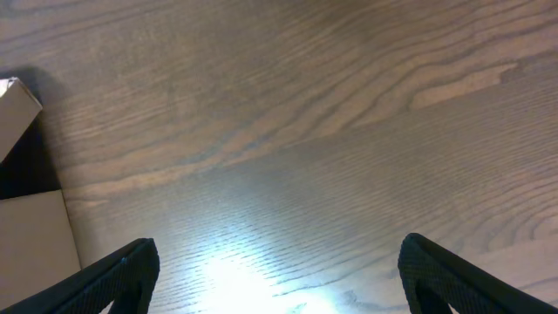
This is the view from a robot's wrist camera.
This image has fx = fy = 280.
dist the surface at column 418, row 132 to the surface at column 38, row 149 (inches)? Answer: 17.2 in
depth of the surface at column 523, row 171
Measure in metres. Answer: 0.310 m
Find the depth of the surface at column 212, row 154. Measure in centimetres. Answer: 32.2 cm
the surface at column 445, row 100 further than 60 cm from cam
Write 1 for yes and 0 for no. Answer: 0
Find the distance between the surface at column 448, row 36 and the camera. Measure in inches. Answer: 12.0 in
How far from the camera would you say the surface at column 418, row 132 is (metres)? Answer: 0.312 m
